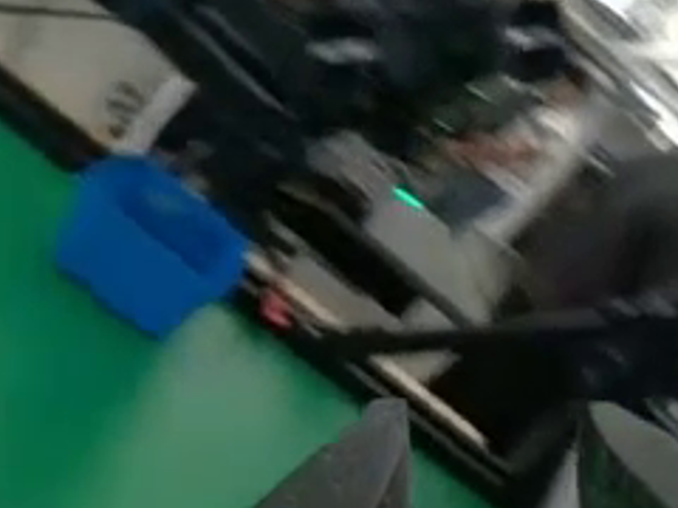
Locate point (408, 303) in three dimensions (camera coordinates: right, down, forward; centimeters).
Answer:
(8.7, 6.1, 111.5)

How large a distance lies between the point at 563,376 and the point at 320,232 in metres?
0.362

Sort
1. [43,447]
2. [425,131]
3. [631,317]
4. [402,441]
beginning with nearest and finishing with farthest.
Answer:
[402,441]
[43,447]
[425,131]
[631,317]

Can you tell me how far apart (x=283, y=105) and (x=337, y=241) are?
1.132 feet

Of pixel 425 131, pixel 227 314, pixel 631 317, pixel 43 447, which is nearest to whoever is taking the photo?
pixel 43 447

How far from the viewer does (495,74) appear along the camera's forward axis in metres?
0.607

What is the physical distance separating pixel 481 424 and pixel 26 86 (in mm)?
518

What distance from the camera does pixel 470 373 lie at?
0.897 meters

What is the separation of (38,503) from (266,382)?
287mm

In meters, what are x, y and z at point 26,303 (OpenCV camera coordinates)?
(-0.171, 0.028, 0.522)

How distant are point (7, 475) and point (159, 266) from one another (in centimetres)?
20.6

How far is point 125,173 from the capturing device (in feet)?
2.242

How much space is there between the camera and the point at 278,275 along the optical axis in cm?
81.0

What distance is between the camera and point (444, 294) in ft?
3.692

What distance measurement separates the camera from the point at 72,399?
47.4 centimetres

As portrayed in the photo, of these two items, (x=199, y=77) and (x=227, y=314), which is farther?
(x=199, y=77)

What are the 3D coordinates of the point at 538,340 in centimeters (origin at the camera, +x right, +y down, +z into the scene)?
(17.2, 7.4, 77.1)

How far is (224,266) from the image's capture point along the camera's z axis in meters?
0.647

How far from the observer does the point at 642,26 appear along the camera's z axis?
144.60 inches

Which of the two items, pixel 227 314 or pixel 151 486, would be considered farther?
pixel 227 314

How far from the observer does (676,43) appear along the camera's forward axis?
3621 mm

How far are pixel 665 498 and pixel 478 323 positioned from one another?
2.339ft

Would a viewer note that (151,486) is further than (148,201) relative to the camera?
No
